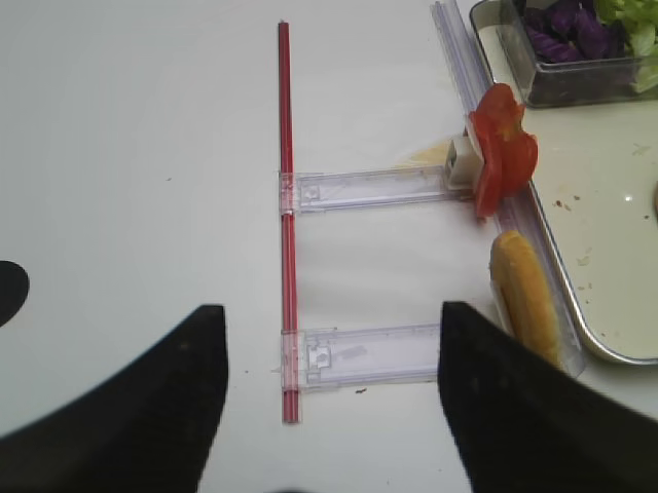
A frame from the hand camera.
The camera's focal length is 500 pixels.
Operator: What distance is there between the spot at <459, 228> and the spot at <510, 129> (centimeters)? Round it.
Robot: Estimated: 8 cm.
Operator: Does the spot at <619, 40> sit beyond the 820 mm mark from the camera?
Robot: Nope.
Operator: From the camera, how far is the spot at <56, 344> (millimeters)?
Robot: It's roughly 339 mm from the lens.
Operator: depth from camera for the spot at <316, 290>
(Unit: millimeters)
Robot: The camera is 352 mm from the spot at <316, 290>.
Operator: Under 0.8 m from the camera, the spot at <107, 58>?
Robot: Yep.
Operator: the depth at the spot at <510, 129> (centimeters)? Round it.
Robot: It's roughly 33 cm from the lens.
